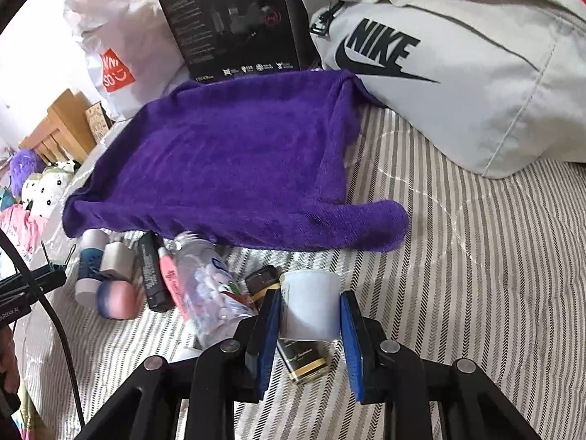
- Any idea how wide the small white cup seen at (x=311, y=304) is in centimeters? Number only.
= 2.4
